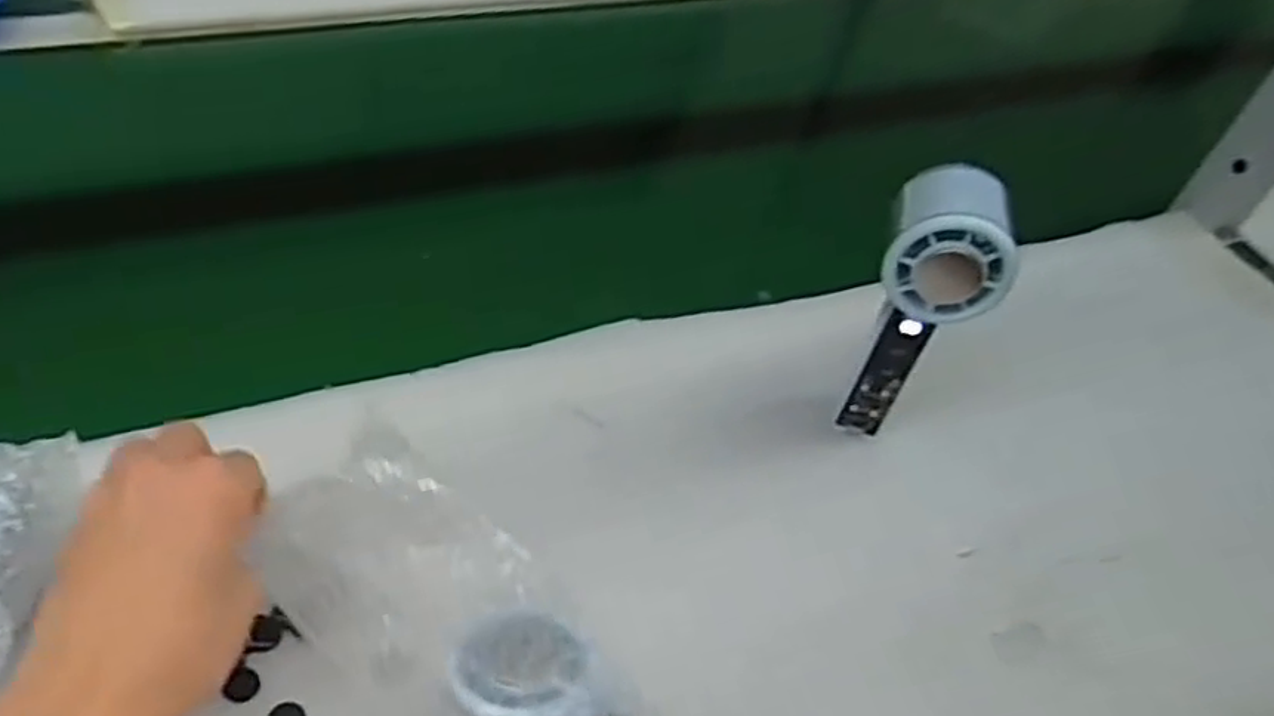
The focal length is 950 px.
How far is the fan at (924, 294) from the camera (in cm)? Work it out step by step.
Edges: (949, 164), (875, 434)
True size ≈ 14.8 cm
Size in pixels = √((949 − 875)² + (434 − 164)²) = 280 px
Distance = focal length × true size ÷ size in pixels = 950 × 14.8 ÷ 280 = 50.2 cm
